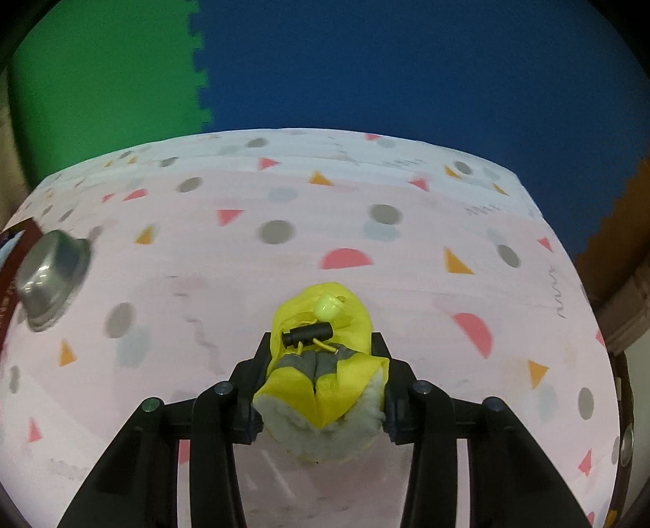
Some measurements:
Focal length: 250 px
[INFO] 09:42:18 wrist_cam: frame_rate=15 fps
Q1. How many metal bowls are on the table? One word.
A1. One

Q2. Farther one, pixel 234,201 or the yellow fleece-lined pouch at 324,373?
A2. Pixel 234,201

Q3. Depth-wise, pixel 379,250 or pixel 300,423: which comes first?
A3. Pixel 300,423

Q4. Is the separation between pixel 415,167 and the camera under 60 cm? (Y/N)
A4. Y

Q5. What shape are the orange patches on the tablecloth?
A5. They are mostly triangles.

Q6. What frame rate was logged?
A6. 15 fps

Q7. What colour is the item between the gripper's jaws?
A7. It is mainly bright yellow, with some grey and white.

